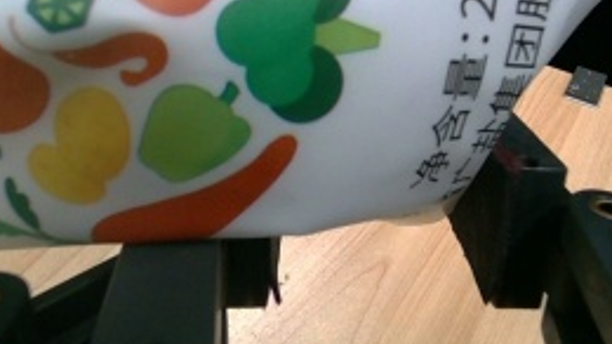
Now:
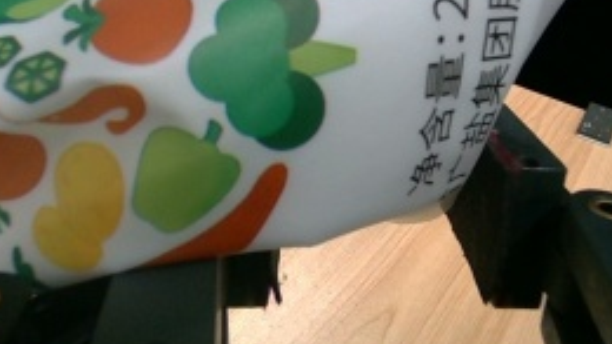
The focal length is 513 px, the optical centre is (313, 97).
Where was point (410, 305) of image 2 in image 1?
[404, 256]
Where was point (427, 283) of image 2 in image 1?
[420, 236]
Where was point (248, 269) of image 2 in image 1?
on the gripper
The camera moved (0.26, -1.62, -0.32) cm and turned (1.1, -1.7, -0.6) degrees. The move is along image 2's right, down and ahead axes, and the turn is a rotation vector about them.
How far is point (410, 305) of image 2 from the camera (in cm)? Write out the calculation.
Match in image 1: (404, 256)
Lens distortion: small
With the camera's turn undone = (404, 256) rotated by (-1.1, 1.7, 0.6) degrees = (419, 269)
Shift in y = 269 − 305 = -36 px
Pixels from centre = 269 − 97 = 172 px
Depth = (focal length × move down − pixels from centre × move ahead) / shift = (513 × (-1.62) − 172 × (-0.32)) / (-36) = (-831.06 − (-55.04)) / (-36) = -776.02 / (-36) = 21.6 cm
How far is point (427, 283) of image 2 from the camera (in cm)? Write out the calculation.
Match in image 1: (420, 236)
Lens distortion: small
With the camera's turn undone = (420, 236) rotated by (-1.1, 1.7, 0.6) degrees = (435, 249)
Shift in y = 249 − 283 = -34 px
Pixels from centre = 249 − 97 = 152 px
Depth = (focal length × move down − pixels from centre × move ahead) / shift = (513 × (-1.62) − 152 × (-0.32)) / (-34) = (-831.06 − (-48.64)) / (-34) = -782.42 / (-34) = 23.0 cm
